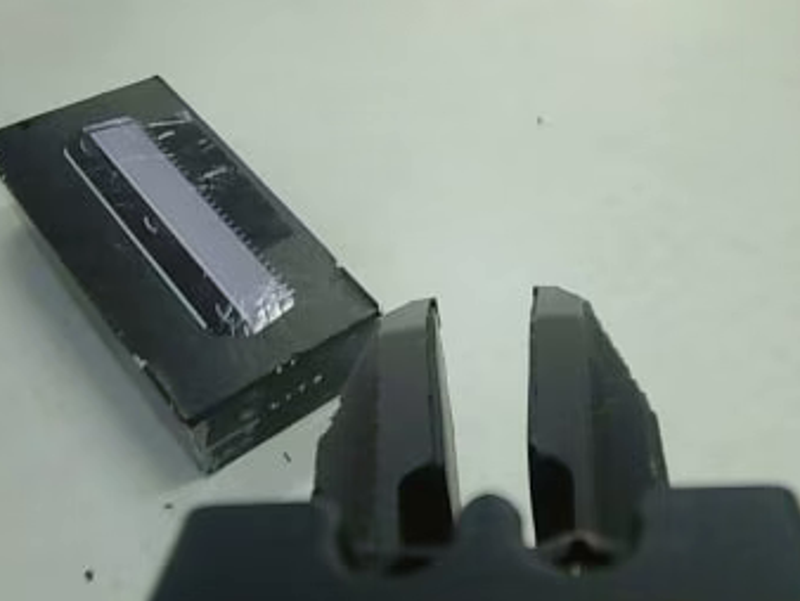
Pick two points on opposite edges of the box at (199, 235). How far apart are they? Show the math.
Actual size ≈ 5.9 cm
Endpoints: (93, 313), (265, 187)
Apparent size = √((265 − 93)² + (313 − 187)²) = 213 px
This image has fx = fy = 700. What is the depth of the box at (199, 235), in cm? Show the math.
Distance from the camera = focal length × actual size ÷ apparent size = 700 × 5.9 ÷ 213 = 19.4 cm
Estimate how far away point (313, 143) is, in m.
0.262
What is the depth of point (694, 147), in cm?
29.1
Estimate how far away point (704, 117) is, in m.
0.305
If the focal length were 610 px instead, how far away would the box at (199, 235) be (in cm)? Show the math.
Distance from the camera = focal length × actual size ÷ apparent size = 610 × 5.9 ÷ 213 = 16.9 cm
